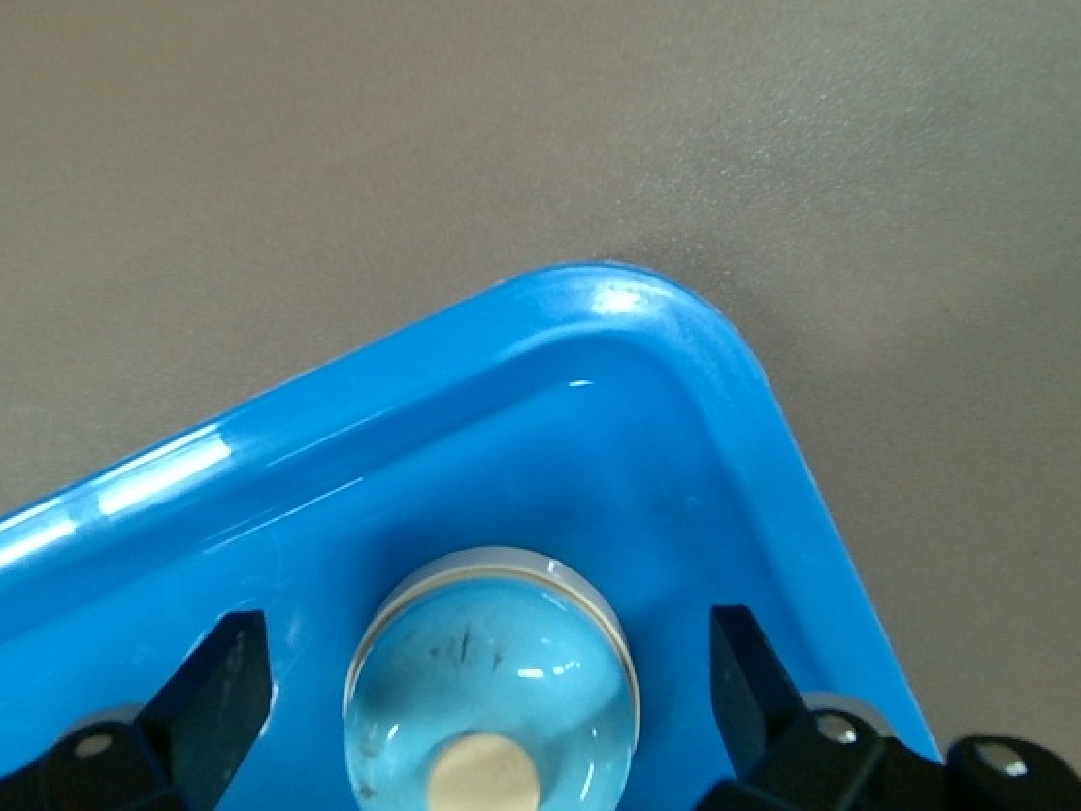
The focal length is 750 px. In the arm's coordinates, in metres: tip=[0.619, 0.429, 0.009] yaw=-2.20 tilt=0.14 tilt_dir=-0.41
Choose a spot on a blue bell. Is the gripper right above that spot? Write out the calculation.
Blue bell: at (491, 676)
Going straight down, the gripper lands at: (488, 621)
Gap right in the picture ≈ 0.003 m
Gap up in the picture ≈ -0.002 m
Picture right, in the arm's axes = (cos(yaw), sin(yaw)) = (cos(-2.20), sin(-2.20)) = (-0.589, -0.808)
Picture up, in the arm's axes = (-sin(yaw), cos(yaw)) = (0.808, -0.589)
Move = gap right * picture right + gap up * picture up = 0.003 * (-0.589, -0.808) + (-0.002) * (0.808, -0.589) = (-0.003, -0.001) m
Target = tip + move = (0.619, 0.429) + (-0.003, -0.001) = (0.616, 0.428) m
Distance to move = sqrt((-0.003)^2 + (-0.001)^2) = 0.003 m
Lined up (within 0.02 m)? 0.003 < 0.02, so yes
